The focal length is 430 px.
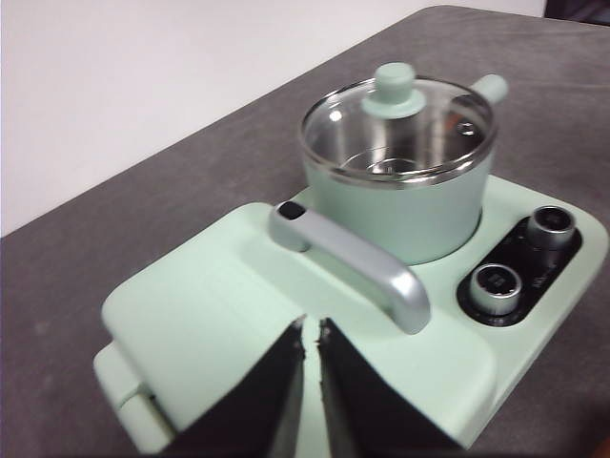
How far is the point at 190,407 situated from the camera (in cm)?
26.3

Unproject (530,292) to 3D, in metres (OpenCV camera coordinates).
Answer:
(0.159, 0.046, 0.318)

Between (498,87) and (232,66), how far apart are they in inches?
16.81

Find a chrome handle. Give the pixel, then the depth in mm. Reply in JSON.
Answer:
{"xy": [353, 262], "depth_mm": 278}

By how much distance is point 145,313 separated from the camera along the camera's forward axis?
1.064ft

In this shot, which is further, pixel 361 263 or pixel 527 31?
pixel 527 31

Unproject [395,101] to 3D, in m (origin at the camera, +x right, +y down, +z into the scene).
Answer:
(0.063, -0.097, 0.330)

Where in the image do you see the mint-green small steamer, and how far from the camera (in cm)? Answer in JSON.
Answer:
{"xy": [400, 200], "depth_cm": 31.3}

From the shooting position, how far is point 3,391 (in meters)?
0.394

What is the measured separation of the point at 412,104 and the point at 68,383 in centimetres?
38.2

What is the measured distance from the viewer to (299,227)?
315 mm

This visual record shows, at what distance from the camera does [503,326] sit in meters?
0.301

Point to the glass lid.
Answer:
(400,129)

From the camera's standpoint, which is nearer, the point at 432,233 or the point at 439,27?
the point at 432,233

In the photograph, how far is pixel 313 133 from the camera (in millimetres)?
382

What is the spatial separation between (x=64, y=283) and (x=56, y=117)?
22.0 centimetres

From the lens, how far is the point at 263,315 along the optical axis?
30.7cm

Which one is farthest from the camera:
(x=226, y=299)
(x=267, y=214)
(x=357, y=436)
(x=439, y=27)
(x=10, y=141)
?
(x=439, y=27)

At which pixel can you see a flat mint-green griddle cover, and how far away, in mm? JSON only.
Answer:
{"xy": [239, 316], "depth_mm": 309}

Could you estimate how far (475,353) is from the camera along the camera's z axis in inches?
10.30

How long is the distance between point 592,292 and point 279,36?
600 mm
